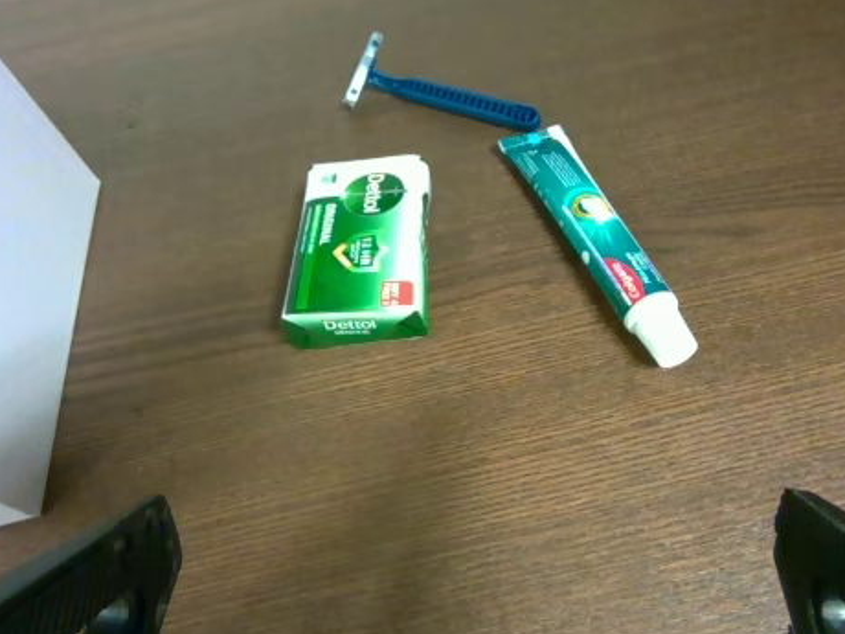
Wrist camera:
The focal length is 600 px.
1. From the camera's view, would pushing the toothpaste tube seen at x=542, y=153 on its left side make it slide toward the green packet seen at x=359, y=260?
no
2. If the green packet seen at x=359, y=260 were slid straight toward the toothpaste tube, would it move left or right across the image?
right
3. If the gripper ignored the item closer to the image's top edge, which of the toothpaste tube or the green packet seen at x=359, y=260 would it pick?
the green packet
